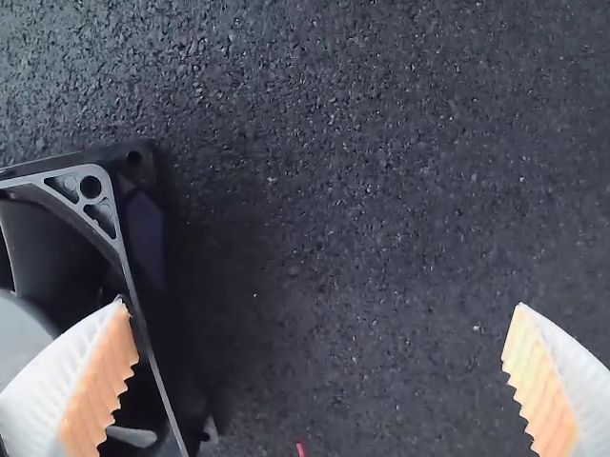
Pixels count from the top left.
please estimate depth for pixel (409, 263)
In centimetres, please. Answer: 13.1 cm
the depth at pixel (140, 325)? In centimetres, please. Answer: 10.0 cm
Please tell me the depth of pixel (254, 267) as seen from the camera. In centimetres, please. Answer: 13.1 cm
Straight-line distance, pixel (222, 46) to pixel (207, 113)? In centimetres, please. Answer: 1.7 cm
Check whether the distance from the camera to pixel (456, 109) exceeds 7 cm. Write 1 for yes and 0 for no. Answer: 1
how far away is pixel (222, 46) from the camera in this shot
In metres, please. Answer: 0.115 m
